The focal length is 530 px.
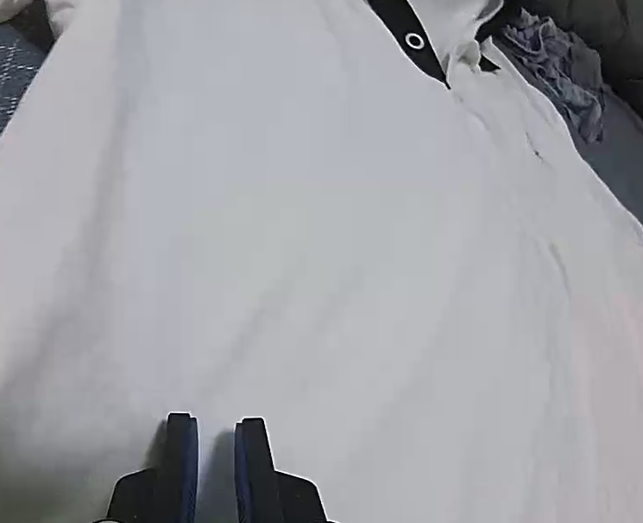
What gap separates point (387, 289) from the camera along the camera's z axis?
0.18 metres

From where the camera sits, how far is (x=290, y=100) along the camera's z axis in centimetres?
19.2

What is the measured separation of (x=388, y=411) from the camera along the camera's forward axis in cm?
15.5

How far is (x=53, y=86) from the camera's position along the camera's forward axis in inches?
4.62

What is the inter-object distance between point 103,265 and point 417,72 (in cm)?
23.5

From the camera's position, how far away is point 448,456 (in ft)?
0.54

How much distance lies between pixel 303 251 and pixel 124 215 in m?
0.06

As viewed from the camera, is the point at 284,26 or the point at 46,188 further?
the point at 284,26

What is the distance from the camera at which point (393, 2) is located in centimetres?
31.1

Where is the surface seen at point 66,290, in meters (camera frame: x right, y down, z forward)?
(-0.053, 0.006, 0.102)

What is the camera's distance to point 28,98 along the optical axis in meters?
0.11

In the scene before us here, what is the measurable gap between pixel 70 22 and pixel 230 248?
8.0 centimetres

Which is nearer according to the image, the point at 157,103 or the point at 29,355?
the point at 29,355

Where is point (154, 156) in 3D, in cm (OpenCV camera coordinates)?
(-4.4, -2.9, 13.7)

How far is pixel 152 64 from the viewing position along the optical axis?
0.15 meters

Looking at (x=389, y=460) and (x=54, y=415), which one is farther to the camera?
(x=389, y=460)

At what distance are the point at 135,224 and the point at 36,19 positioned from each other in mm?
76

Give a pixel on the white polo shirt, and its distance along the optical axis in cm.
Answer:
(255, 220), 15.3 cm
